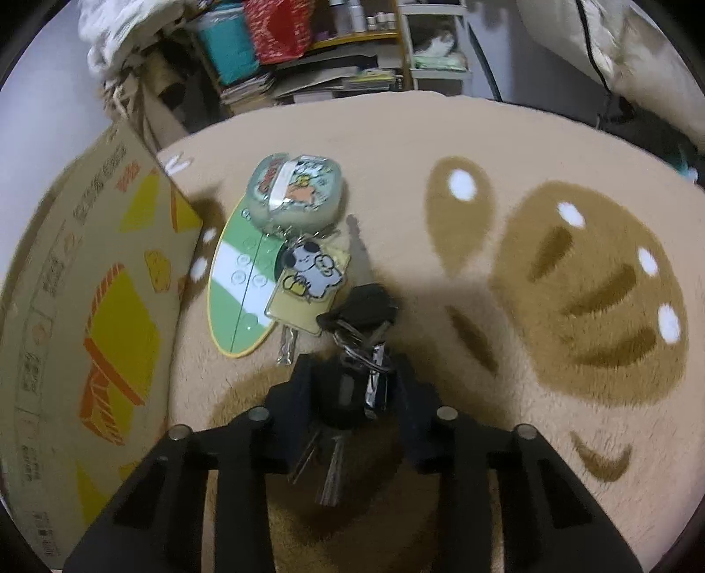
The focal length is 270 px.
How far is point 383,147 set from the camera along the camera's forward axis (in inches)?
7.80

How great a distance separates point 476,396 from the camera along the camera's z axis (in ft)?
0.35

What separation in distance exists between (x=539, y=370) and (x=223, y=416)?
0.16 m

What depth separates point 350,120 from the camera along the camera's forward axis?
234 millimetres

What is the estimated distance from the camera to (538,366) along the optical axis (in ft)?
0.34

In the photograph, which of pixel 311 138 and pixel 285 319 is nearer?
pixel 285 319

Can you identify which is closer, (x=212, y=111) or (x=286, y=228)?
(x=286, y=228)

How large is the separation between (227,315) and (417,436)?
4.58 inches

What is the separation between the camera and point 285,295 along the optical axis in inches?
5.35

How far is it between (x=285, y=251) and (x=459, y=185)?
0.12 metres

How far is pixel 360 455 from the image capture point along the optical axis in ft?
0.34

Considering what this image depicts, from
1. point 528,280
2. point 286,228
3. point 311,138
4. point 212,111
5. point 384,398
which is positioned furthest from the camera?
point 212,111

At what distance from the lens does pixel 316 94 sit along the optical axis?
77.7 centimetres

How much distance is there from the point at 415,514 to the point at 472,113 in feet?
1.05

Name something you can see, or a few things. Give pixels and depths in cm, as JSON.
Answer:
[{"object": "cartoon dog keychain tag", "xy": [309, 276], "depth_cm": 13.7}, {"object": "round greenish case", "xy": [293, 190], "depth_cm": 14.8}, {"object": "green oval card", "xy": [240, 282], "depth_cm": 14.7}]

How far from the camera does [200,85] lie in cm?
74.4

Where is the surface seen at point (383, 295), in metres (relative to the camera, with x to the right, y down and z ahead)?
(0.016, 0.001, 0.134)

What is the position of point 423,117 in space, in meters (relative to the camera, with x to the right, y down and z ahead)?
(0.069, -0.169, 0.216)
